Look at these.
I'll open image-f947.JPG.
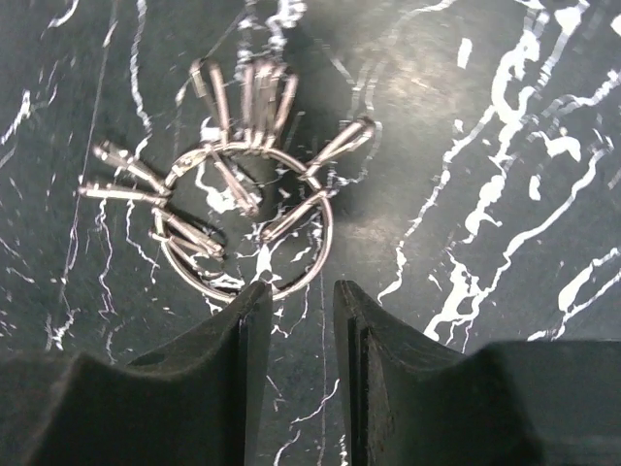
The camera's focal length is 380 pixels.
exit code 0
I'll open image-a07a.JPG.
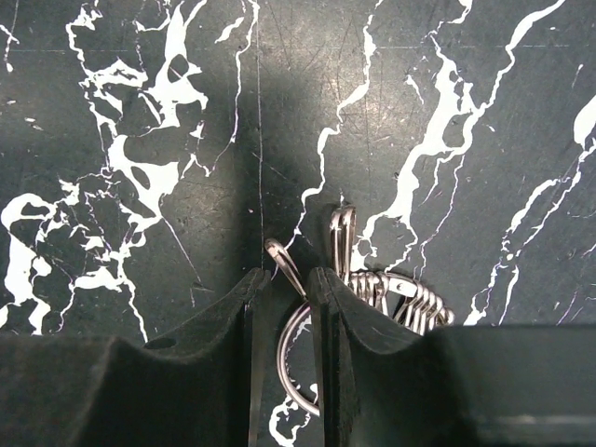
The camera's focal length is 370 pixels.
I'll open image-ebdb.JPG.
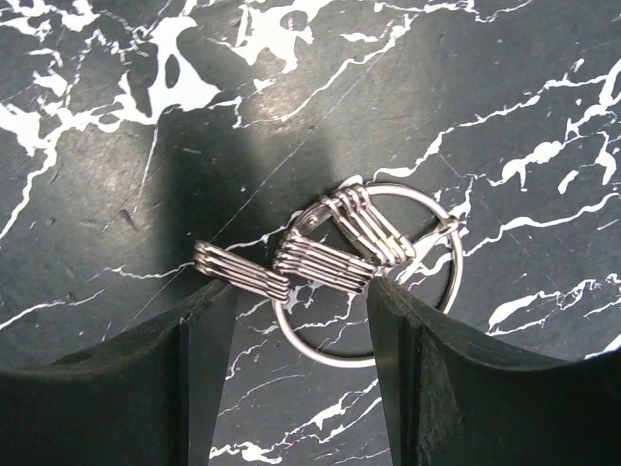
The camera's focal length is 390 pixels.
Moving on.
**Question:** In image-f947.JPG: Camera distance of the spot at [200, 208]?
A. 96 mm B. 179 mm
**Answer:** B

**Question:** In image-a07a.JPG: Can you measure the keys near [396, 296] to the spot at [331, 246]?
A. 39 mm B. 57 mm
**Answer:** A

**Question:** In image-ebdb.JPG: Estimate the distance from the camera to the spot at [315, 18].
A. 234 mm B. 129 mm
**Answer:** B

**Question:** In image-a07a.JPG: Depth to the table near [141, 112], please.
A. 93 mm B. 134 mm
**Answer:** B

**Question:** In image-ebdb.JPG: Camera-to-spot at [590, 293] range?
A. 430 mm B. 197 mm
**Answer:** B

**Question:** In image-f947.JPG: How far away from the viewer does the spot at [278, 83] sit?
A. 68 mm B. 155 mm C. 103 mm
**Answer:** B

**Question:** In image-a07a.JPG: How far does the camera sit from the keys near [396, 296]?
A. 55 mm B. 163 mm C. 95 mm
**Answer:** B

